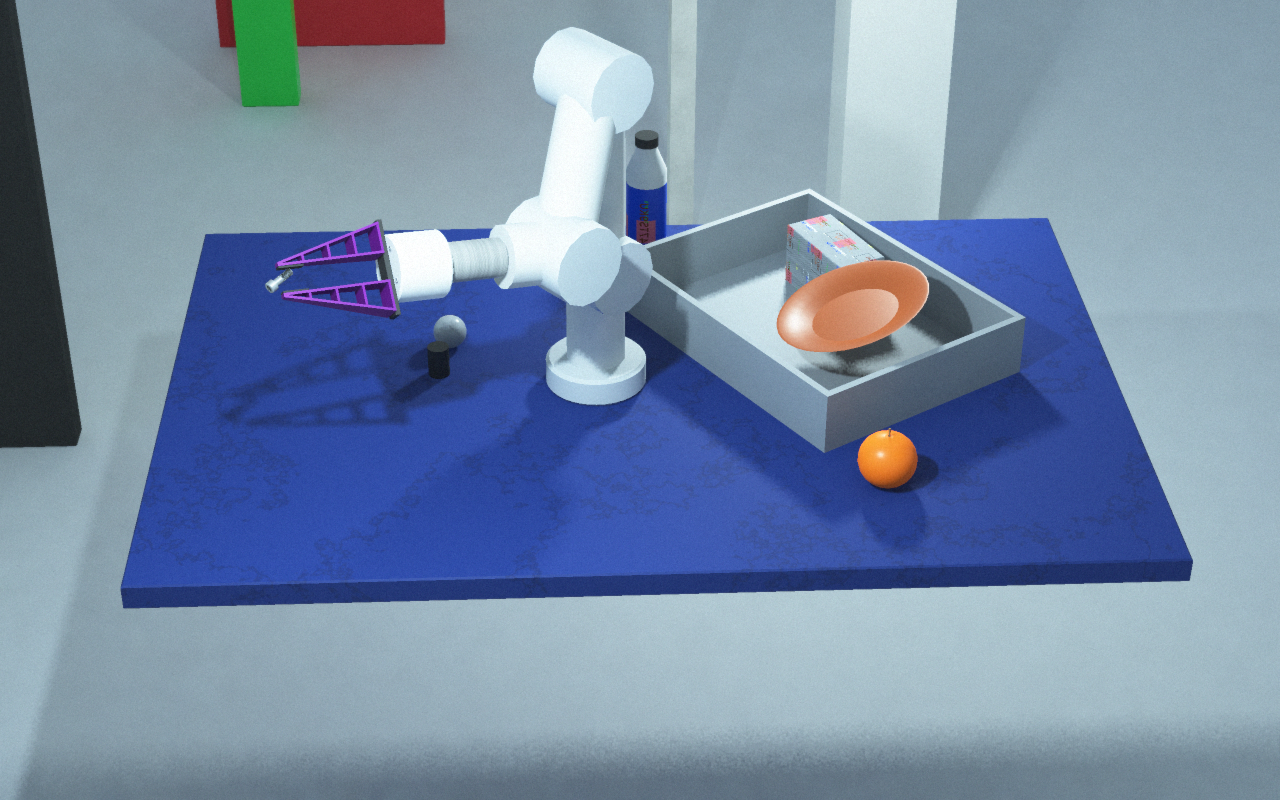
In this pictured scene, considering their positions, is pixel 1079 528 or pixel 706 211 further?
pixel 706 211

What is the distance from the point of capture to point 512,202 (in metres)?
4.48

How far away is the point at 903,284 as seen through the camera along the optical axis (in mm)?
2654

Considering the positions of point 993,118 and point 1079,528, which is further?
point 993,118

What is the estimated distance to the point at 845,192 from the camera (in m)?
4.09

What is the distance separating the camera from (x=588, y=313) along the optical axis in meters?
2.57

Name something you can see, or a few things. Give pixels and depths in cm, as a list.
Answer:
- plate (852, 306): 266.4 cm
- bottle (646, 190): 286.4 cm

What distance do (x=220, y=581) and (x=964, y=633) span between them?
1.37 meters

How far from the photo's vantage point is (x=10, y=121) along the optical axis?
134.45 inches

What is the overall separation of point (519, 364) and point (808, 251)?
0.39 metres

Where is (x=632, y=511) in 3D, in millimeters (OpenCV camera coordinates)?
(-8, 120, 2434)

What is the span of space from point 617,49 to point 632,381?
1.335ft

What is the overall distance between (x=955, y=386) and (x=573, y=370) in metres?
0.44

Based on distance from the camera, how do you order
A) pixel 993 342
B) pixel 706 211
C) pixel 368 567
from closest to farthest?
pixel 368 567
pixel 993 342
pixel 706 211

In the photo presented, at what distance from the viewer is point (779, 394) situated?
256.8 cm

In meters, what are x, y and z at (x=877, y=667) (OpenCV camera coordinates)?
(0.344, 0.388, 3.264)

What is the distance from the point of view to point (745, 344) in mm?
2594

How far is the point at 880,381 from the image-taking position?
2532 mm
